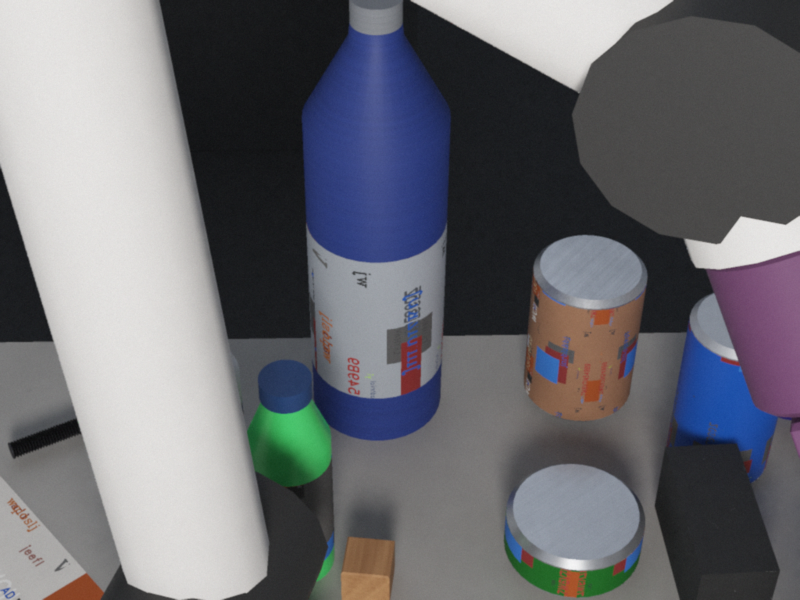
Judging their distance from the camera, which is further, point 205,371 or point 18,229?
point 18,229

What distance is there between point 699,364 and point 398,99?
24.9cm

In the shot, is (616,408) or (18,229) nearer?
(616,408)

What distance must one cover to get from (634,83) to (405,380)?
466mm

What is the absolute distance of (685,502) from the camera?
2.893 ft

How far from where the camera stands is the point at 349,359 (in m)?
0.949

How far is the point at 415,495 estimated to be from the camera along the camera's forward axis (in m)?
0.957

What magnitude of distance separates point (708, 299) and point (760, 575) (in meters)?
0.175

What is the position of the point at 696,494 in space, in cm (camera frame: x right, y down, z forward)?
(17.8, 11.7, 88.6)

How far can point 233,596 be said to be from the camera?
0.715m

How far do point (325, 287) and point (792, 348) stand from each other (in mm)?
414

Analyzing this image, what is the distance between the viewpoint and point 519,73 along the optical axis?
2759 millimetres

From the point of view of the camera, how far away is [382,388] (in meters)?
0.961

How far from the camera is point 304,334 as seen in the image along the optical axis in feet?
7.243

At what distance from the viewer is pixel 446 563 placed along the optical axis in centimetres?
91.5

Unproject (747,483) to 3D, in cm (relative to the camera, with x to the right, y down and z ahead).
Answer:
(21.0, 11.1, 89.4)

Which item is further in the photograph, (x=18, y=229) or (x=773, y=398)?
(x=18, y=229)
